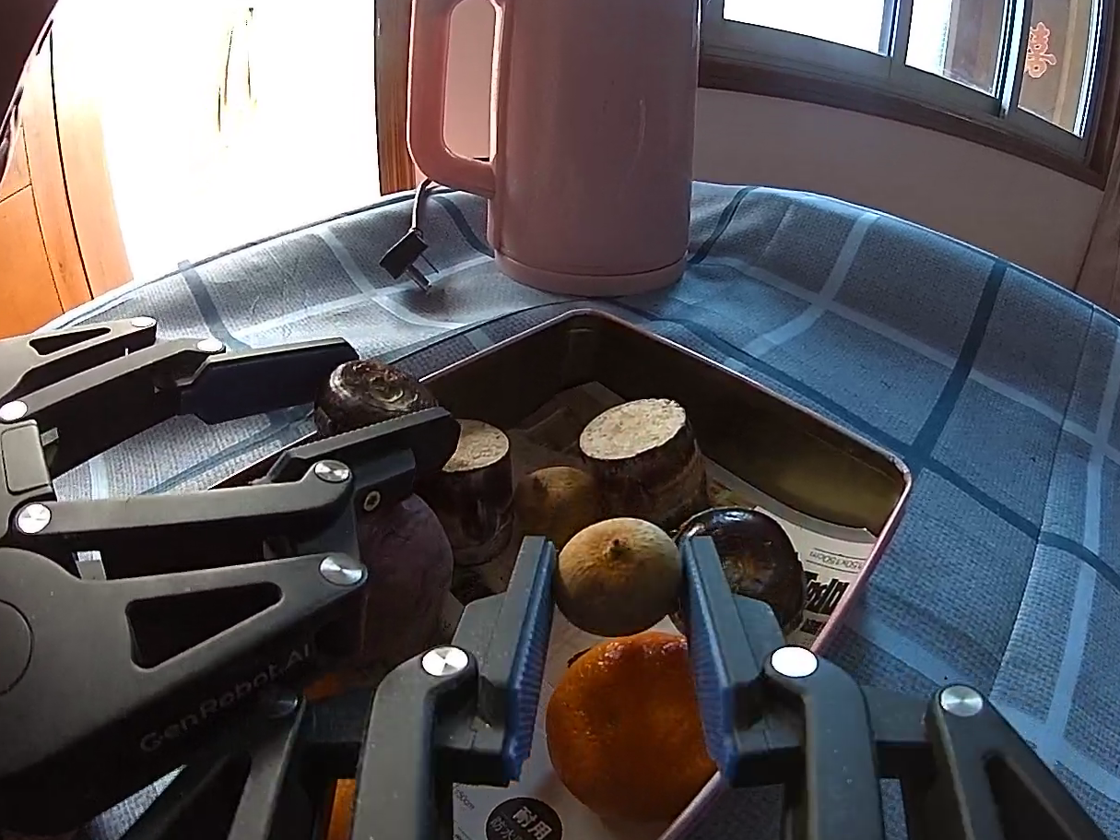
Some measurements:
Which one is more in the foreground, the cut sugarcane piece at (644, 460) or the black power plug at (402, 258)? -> The nearer to the camera, of the cut sugarcane piece at (644, 460) and the black power plug at (402, 258), is the cut sugarcane piece.
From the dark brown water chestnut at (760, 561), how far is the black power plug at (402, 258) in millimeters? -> A string stretched from the dark brown water chestnut at (760, 561) to the black power plug at (402, 258) would measure 282 mm.
